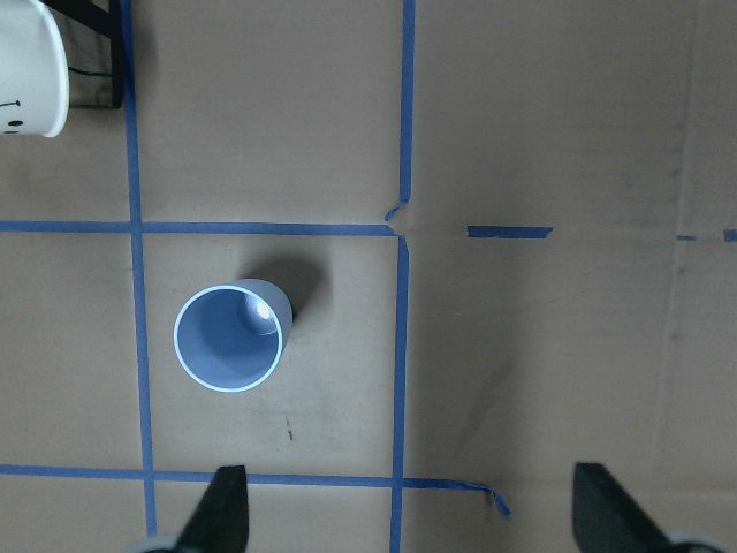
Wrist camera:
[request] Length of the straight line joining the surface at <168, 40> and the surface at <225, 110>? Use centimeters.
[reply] roughly 7.4 cm
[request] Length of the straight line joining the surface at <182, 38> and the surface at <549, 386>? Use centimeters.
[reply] roughly 44.5 cm
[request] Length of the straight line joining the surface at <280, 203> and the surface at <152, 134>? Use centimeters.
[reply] roughly 12.6 cm
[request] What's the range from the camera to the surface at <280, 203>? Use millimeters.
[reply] roughly 472 mm
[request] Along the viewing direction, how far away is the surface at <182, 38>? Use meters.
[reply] roughly 0.452 m
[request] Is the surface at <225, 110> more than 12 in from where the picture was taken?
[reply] yes
